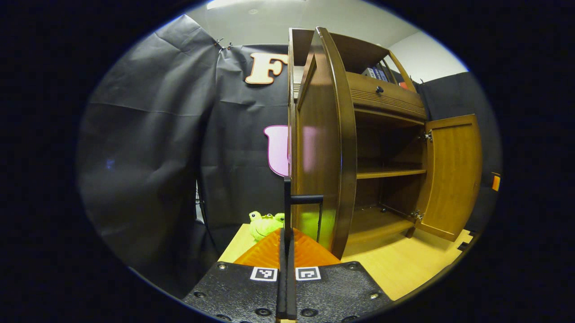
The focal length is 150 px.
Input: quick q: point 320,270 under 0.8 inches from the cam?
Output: no
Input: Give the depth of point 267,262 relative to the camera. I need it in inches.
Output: 3 inches
